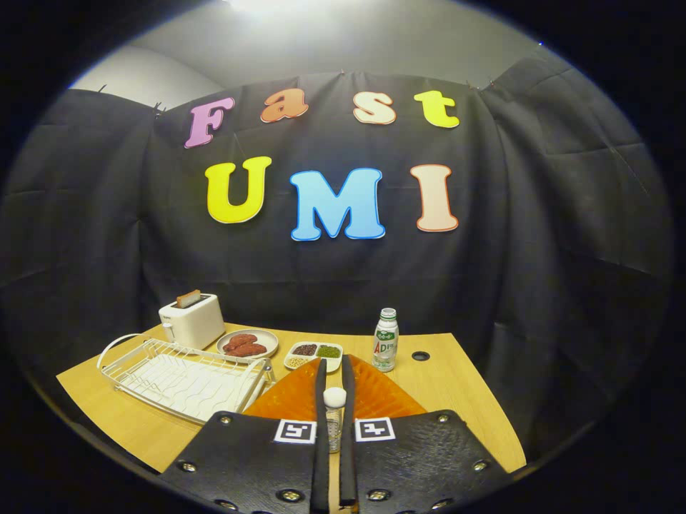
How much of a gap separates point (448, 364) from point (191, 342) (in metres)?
0.752

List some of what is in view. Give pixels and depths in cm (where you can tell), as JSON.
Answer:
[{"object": "wooden table", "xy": [459, 400], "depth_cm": 37.4}, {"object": "white dish rack", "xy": [185, 375], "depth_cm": 43.1}, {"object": "orange plate", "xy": [374, 396]}]

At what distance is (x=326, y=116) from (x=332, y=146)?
0.180 metres

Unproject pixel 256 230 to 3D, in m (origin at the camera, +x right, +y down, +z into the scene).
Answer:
(-0.334, -0.119, 0.863)

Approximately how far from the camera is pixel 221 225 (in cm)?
86.5

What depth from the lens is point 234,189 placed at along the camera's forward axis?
2.779 feet

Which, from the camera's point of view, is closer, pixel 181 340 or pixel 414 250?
pixel 181 340

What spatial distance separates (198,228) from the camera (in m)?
0.866

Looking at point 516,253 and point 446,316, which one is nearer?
point 516,253

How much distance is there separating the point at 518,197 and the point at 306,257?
86.2 cm

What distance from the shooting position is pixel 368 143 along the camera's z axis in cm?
80.4

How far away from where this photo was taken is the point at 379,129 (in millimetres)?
794

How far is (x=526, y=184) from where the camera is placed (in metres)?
0.626

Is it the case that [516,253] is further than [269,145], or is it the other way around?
[269,145]

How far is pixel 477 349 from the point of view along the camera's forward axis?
0.809 m

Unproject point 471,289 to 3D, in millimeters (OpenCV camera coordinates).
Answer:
(508, 141, 814)

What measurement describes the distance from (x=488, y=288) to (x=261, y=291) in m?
0.903

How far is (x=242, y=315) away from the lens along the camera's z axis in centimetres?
90.4
